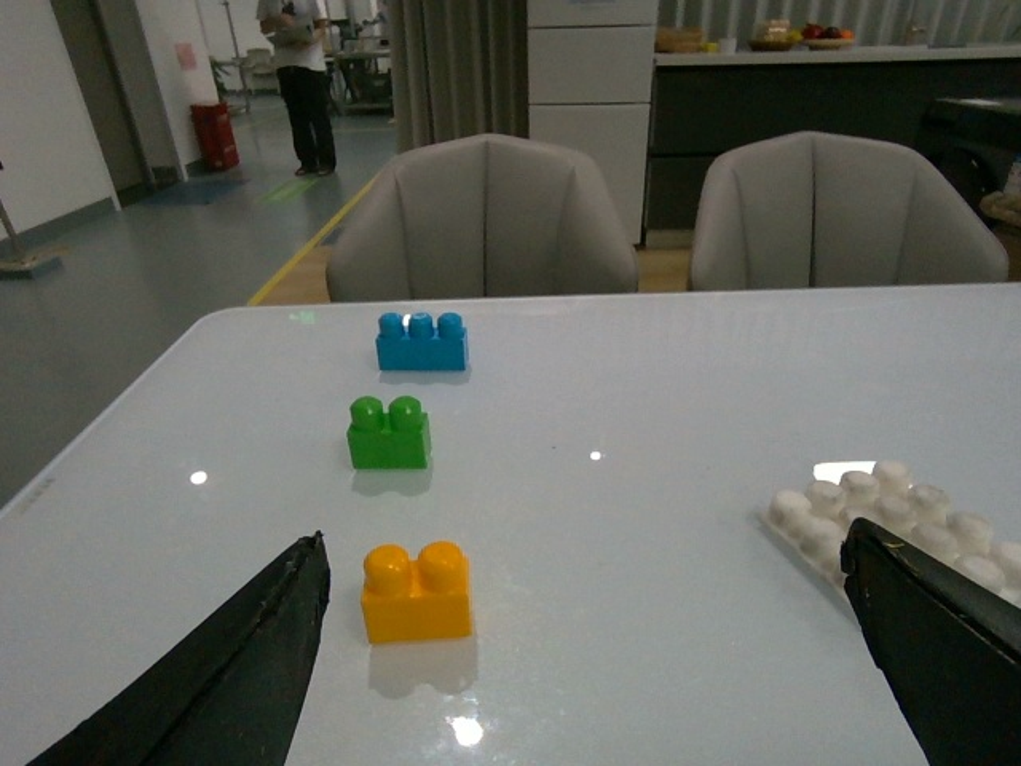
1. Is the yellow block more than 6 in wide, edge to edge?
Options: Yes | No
No
